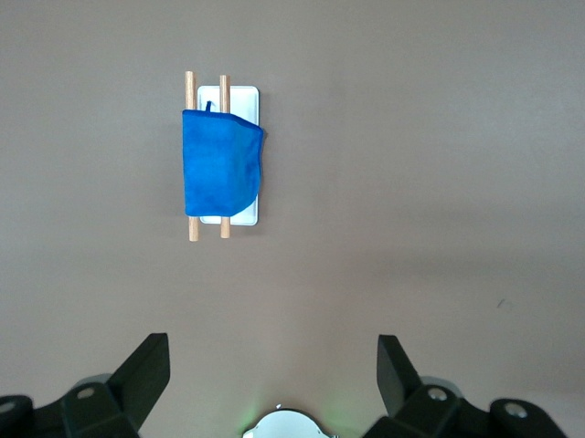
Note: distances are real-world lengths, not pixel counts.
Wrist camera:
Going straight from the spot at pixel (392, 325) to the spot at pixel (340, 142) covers 35 centimeters.
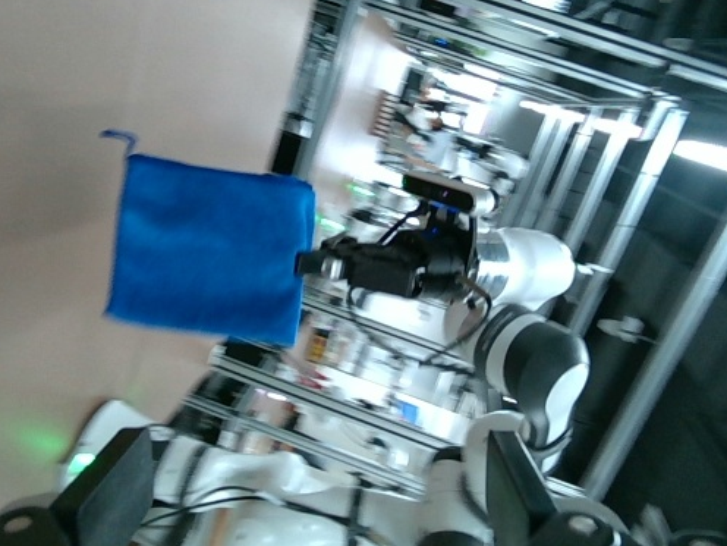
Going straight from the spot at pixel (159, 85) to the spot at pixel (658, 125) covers 156 centimeters.
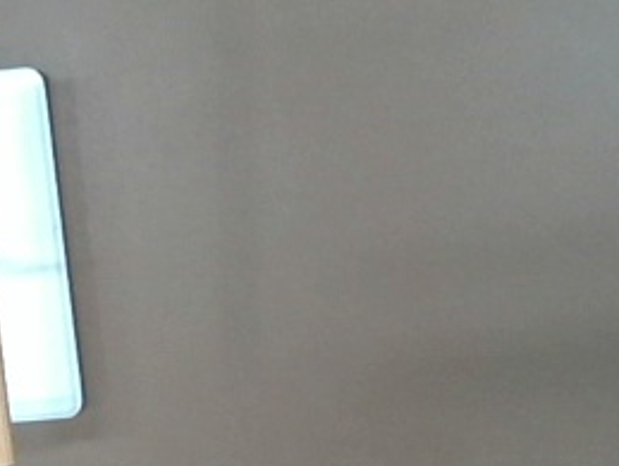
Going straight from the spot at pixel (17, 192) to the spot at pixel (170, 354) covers 15 centimeters.
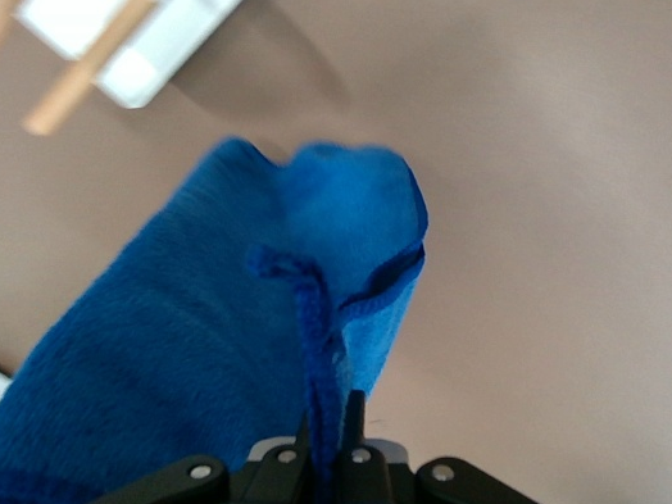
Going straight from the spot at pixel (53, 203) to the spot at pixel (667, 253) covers 60 centimeters.
